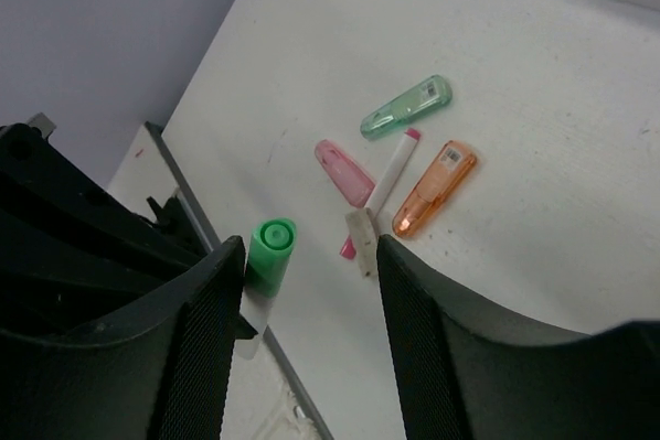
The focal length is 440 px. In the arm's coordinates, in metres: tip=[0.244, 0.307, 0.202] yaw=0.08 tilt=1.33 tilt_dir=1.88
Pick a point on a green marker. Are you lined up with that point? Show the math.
Green marker: pixel (274, 238)
Going straight down, the gripper lands at: (517, 286)
Offset right in the image ≈ 0.011 m, after correcting for the viewing angle (in raw pixels, the point is left of the landing spot)
Offset up in the image ≈ -0.008 m, after correcting for the viewing angle (in raw pixels, the point is above the landing spot)
Image right, in the arm's axes = (cos(yaw), sin(yaw)) = (cos(0.08), sin(0.08)) = (0.997, 0.080)
Image up, in the arm's axes = (-sin(yaw), cos(yaw)) = (-0.080, 0.997)
Move = offset right × image right + offset up × image up = 0.011 × (0.997, 0.080) + (-0.008) × (-0.080, 0.997) = (0.012, -0.007) m
Goal = tip + move = (0.244, 0.307) + (0.012, -0.007) = (0.256, 0.300) m
Length of the move = √(0.012² + (-0.007)²) = 0.014 m
Lined up (within 0.02 m)? 0.014 < 0.02, so yes
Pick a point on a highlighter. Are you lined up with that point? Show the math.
Highlighter: pixel (455, 161)
Going straight down, the gripper lands at: (517, 286)
Offset right in the image ≈ -0.024 m
Offset up in the image ≈ 0.090 m
Image right, in the arm's axes = (cos(yaw), sin(yaw)) = (cos(0.08), sin(0.08)) = (0.997, 0.080)
Image up, in the arm's axes = (-sin(yaw), cos(yaw)) = (-0.080, 0.997)
Move = offset right × image right + offset up × image up = -0.024 × (0.997, 0.080) + 0.090 × (-0.080, 0.997) = (-0.031, 0.088) m
Goal = tip + move = (0.244, 0.307) + (-0.031, 0.088) = (0.213, 0.395) m
Length of the move = √((-0.031)² + 0.088²) = 0.093 m
Lined up (within 0.02 m)? 0.093 ≥ 0.02, so no
